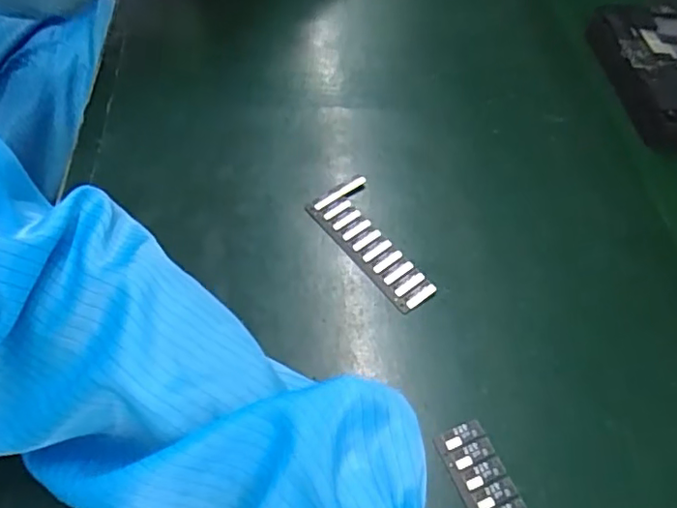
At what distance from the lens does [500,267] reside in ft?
1.116

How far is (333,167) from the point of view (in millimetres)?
385

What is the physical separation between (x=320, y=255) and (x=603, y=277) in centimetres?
17.1

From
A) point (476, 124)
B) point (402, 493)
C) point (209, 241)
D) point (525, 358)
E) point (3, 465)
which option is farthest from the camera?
point (476, 124)

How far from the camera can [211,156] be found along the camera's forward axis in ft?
1.287

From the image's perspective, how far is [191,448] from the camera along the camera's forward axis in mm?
212

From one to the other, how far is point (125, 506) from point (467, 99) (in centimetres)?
36.4

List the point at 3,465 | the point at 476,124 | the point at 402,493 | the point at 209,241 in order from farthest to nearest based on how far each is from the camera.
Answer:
the point at 476,124, the point at 209,241, the point at 3,465, the point at 402,493

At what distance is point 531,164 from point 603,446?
0.638 ft

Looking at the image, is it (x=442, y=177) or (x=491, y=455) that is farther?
(x=442, y=177)

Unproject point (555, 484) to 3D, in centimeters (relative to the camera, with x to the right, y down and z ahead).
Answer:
(10.4, 11.0, 26.9)

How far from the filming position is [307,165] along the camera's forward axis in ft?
1.271

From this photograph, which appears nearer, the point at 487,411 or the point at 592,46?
the point at 487,411

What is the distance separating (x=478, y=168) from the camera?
39.4 centimetres

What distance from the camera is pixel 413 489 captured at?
22.3 centimetres

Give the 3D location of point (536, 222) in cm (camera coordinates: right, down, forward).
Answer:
(12.7, -2.1, 36.1)

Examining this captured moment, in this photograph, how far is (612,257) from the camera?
345 mm

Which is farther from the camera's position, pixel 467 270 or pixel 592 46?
pixel 592 46

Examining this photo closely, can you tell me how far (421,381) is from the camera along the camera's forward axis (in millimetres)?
298

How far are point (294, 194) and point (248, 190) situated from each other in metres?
0.030

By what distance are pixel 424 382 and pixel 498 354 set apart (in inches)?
1.80

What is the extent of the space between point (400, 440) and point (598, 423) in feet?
0.407

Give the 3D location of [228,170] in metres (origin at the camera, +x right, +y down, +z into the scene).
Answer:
(-0.072, -0.055, 0.381)
